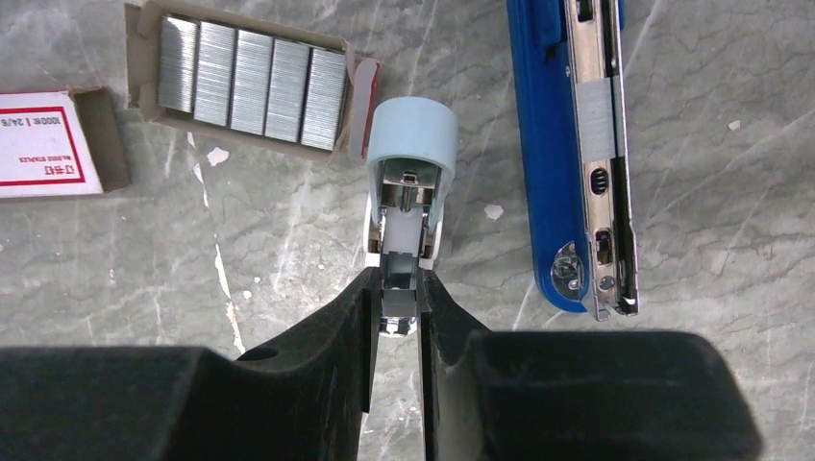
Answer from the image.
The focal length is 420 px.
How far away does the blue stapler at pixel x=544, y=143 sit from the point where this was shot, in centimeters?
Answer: 15.3 cm
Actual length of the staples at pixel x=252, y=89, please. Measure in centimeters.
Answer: 3.4 cm
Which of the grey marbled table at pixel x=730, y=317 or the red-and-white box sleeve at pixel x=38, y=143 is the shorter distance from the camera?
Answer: The red-and-white box sleeve
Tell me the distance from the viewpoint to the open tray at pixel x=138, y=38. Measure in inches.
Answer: 5.4 in
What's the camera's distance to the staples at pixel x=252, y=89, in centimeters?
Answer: 15.1 cm
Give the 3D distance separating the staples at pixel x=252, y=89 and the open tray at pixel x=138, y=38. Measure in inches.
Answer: 1.5 in
